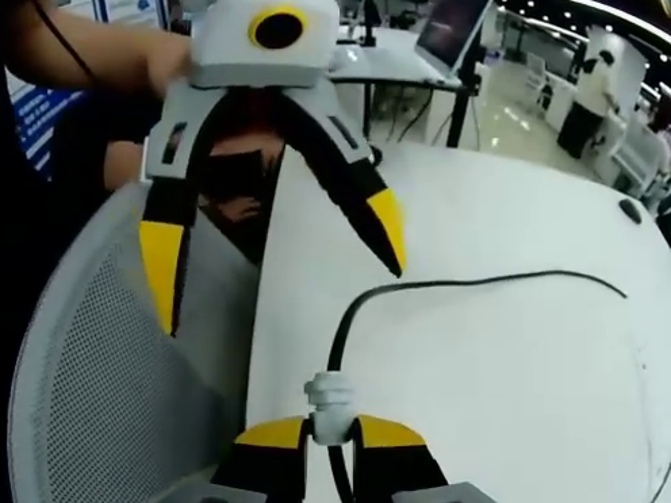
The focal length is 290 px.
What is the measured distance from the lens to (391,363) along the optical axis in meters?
0.26

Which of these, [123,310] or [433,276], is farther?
[433,276]

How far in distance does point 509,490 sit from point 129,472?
354mm

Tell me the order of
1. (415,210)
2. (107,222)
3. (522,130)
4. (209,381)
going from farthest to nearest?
(522,130), (415,210), (209,381), (107,222)

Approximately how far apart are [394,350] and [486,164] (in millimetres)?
451

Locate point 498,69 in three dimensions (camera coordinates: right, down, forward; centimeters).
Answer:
(301.0, -341.4, 384.0)

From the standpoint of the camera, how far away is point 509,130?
97.75 inches

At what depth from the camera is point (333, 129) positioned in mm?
151

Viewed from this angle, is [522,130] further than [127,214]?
Yes

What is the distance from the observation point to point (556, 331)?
10.99 inches

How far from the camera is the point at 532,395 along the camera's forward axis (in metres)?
0.23

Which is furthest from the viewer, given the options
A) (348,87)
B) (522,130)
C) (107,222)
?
(522,130)

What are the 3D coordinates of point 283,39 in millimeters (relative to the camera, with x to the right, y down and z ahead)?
(-22, -100, 106)

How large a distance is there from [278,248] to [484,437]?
321 millimetres

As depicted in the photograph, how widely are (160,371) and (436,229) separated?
0.38 meters

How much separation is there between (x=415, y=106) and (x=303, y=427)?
96.68 inches

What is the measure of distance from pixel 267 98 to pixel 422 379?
27.1cm

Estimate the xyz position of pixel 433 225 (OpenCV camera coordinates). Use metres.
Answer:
(0.138, -0.039, 0.387)

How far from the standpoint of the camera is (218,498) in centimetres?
4.0

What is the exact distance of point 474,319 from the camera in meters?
0.29

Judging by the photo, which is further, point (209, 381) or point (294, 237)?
point (294, 237)

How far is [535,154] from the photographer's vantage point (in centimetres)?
219.6

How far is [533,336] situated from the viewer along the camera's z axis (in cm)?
27.7
